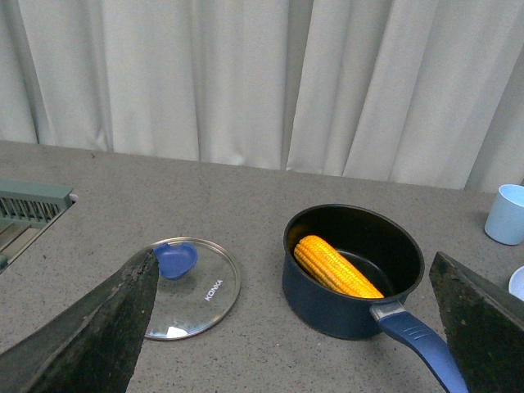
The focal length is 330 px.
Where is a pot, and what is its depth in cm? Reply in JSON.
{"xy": [377, 246], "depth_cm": 47.2}
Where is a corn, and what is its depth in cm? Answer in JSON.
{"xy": [324, 264], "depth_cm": 41.4}
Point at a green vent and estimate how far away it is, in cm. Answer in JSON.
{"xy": [31, 205], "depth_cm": 60.4}
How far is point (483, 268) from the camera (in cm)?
50.8
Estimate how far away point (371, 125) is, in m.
0.639
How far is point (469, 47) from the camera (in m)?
0.561
